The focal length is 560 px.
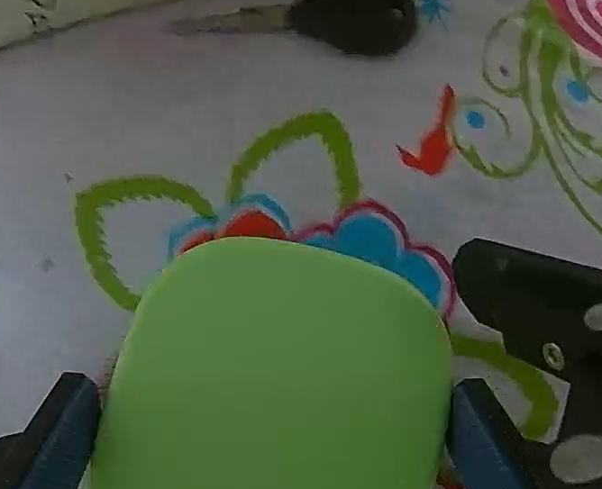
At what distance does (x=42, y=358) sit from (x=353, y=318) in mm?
76

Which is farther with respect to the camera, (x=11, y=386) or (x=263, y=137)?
(x=263, y=137)

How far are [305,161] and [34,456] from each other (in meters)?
0.098

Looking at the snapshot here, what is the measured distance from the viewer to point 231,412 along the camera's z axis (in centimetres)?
10.9

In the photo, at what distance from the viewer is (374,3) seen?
0.158 metres

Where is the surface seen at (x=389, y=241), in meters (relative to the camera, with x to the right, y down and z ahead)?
(0.022, -0.001, 0.138)

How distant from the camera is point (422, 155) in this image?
14.7 cm

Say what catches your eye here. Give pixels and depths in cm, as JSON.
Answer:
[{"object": "black-headed key", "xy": [336, 23], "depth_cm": 15.6}, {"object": "flat green lid", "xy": [269, 445], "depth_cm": 10.8}]

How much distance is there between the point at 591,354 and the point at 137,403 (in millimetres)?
87

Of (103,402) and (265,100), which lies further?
(265,100)

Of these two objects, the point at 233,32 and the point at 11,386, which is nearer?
the point at 11,386

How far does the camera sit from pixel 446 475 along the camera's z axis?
120 mm

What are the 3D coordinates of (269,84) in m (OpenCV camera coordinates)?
(-0.009, -0.045, 0.152)

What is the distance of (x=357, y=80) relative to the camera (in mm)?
154

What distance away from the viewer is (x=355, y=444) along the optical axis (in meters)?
0.108

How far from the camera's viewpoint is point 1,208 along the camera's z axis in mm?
137

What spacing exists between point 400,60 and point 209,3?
0.062 meters

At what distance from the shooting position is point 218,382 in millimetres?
112
